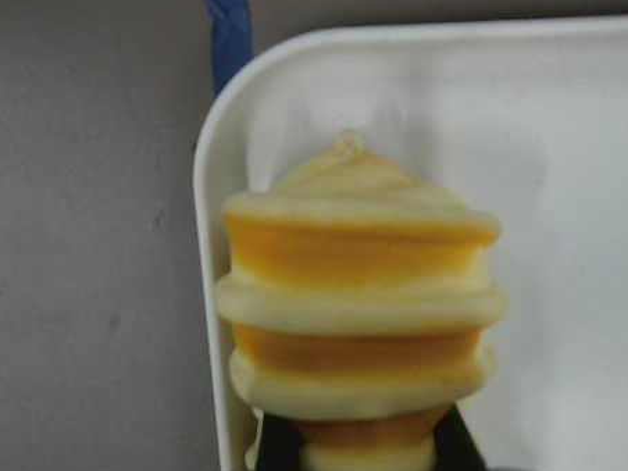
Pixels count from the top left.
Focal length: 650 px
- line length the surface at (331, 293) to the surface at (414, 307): 0.7 inches
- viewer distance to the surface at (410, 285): 5.1 inches
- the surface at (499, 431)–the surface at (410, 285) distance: 2.7 inches
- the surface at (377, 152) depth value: 6.1 inches
